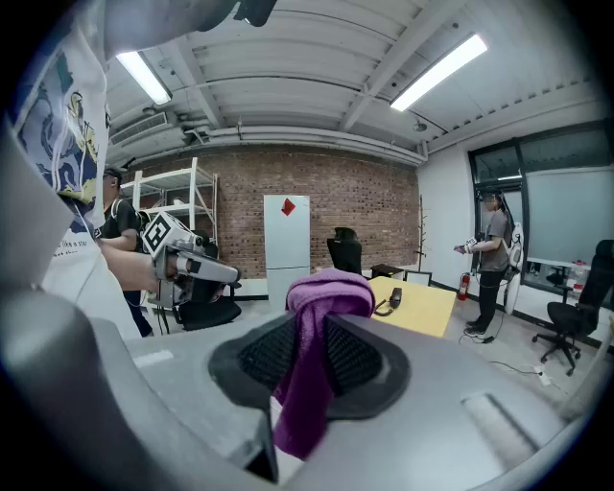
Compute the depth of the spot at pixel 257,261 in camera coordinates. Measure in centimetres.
Approx. 215 centimetres.
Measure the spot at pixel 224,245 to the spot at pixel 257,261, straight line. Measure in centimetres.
Approx. 56 centimetres.
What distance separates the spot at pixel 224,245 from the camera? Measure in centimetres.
Approx. 203 centimetres.
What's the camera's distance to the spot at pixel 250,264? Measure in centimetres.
Approx. 213 centimetres.
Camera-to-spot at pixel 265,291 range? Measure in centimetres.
Approx. 221 centimetres.
